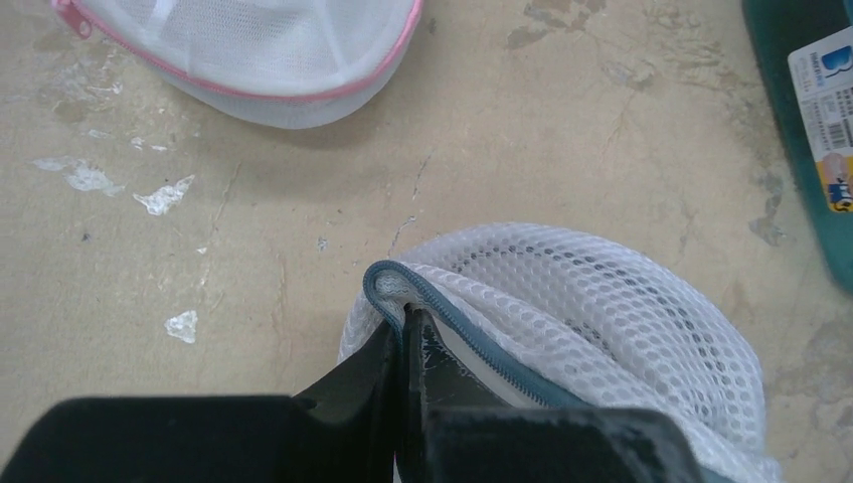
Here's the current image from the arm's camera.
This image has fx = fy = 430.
* **the label located at (x=822, y=60) left or right of hand:** right
* **the laundry bag located at (x=286, y=60) forward separation from the fingertips along the gripper's pointing direction (millimeters):** 83
* **the laundry bag located at (x=286, y=60) left-right relation to gripper:** left
